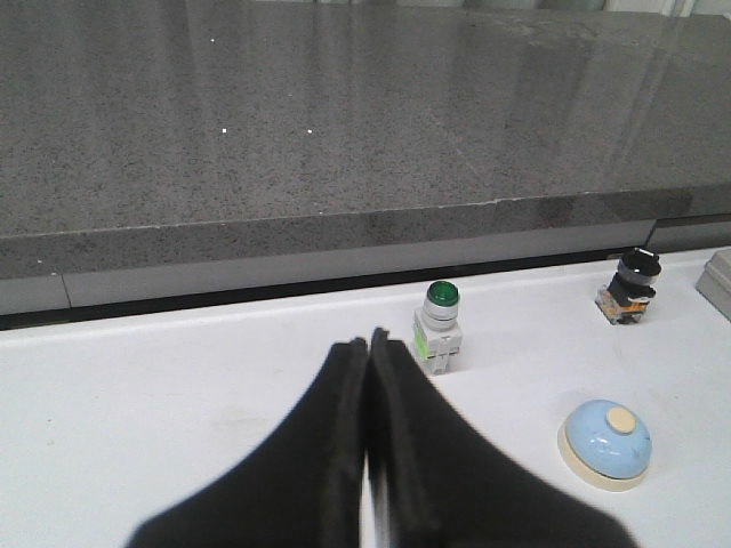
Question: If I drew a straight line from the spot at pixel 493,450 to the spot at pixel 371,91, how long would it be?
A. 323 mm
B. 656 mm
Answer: B

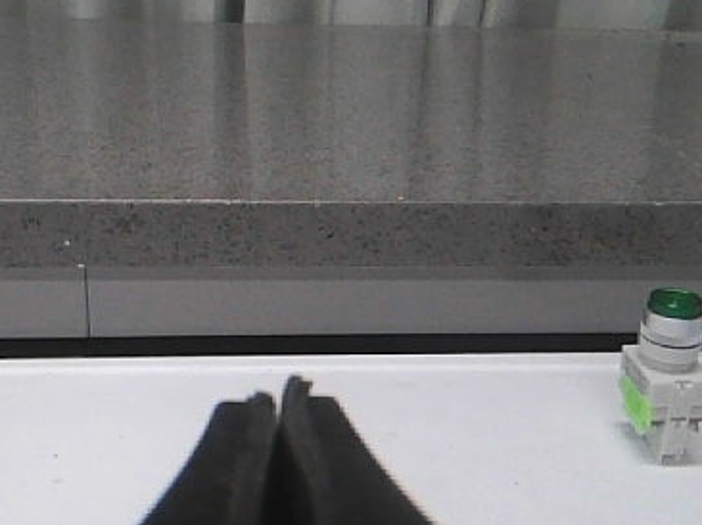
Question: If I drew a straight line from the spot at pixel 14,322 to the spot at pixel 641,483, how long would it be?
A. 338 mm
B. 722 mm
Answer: A

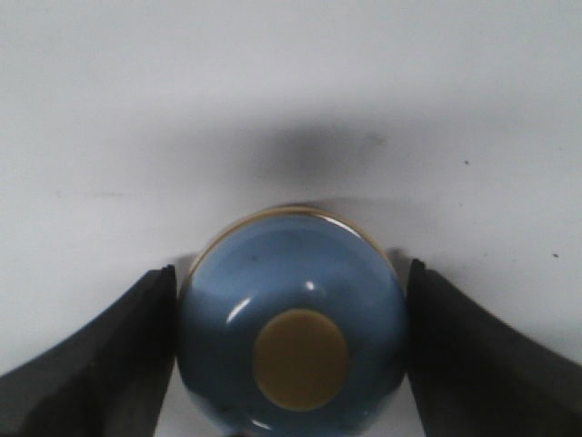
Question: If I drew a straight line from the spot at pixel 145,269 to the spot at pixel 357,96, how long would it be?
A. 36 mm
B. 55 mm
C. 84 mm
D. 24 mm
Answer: C

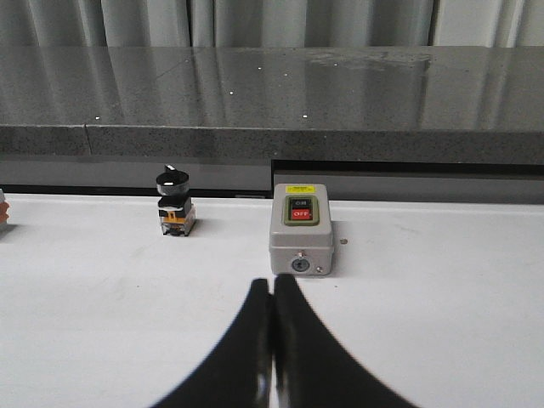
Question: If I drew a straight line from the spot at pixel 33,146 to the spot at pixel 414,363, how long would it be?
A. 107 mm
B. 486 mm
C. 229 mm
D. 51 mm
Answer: B

